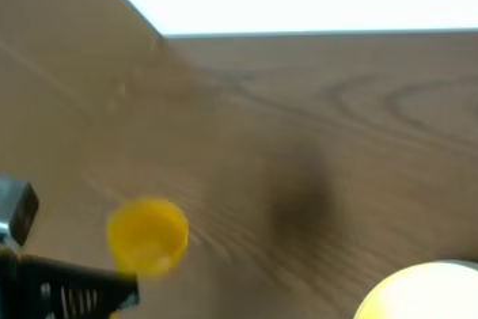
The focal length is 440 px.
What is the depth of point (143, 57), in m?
0.914
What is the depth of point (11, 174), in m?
0.814
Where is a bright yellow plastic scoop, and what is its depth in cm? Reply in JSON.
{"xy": [148, 224], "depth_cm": 36.8}
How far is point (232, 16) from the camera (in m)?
0.719
